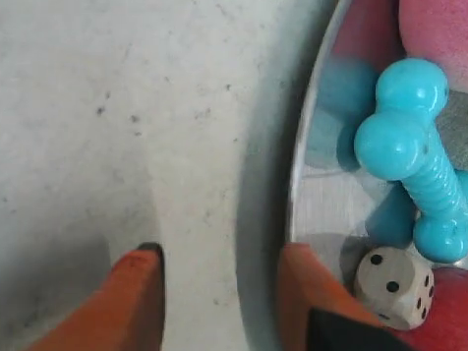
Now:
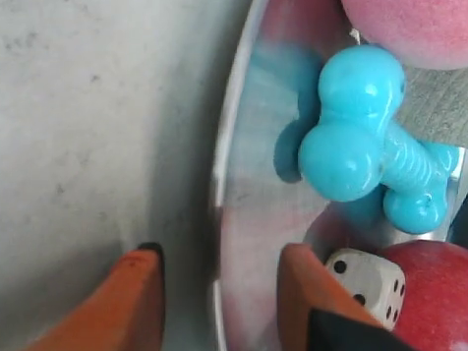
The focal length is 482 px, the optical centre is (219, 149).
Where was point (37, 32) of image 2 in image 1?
[211, 109]
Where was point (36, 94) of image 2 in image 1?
[205, 147]
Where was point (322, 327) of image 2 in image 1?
on the gripper
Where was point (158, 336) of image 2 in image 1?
on the gripper
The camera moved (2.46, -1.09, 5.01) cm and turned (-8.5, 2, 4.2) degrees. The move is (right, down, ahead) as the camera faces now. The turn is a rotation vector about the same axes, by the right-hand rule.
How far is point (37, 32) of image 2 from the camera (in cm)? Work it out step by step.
Same point in image 1: (211, 109)
Lens distortion: small
Corrected for the turn = (211, 109) rotated by (8.5, -2, -4.2) degrees = (188, 37)
Shift in x = 188 - 37 = 151 px
Pixels from centre = 188 - 219 = -31 px
Depth = (focal length × move right - pixels from centre × move ahead) / shift = (482 × 2.46 - (-31) × 5.01) / 151 = (1185.72 - (-155.31)) / 151 = 1341.03 / 151 = 8.9 cm
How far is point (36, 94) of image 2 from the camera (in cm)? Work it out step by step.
Same point in image 1: (205, 147)
Lens distortion: small
Corrected for the turn = (205, 147) rotated by (8.5, -2, -4.2) degrees = (185, 77)
Shift in x = 185 - 36 = 149 px
Pixels from centre = 185 - 219 = -34 px
Depth = (focal length × move right - pixels from centre × move ahead) / shift = (482 × 2.46 - (-34) × 5.01) / 149 = (1185.72 - (-170.34)) / 149 = 1356.06 / 149 = 9.1 cm
